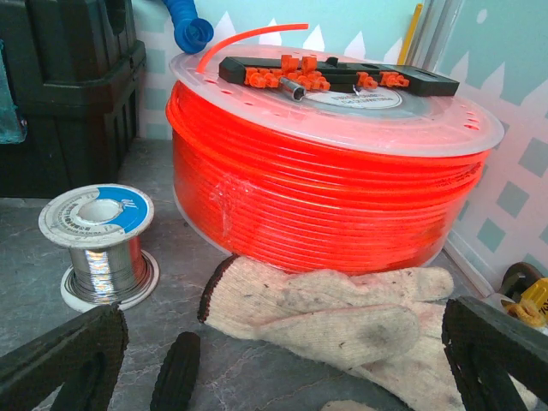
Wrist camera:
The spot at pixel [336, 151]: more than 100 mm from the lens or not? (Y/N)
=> Y.
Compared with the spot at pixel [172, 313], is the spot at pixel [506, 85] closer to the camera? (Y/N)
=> N.
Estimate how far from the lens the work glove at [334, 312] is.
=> 212 mm.
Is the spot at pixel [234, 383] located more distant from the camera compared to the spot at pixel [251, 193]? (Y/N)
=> N.
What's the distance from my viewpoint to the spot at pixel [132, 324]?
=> 213 mm.
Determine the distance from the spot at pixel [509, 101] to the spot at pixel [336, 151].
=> 258 mm.
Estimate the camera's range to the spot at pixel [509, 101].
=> 338 mm.
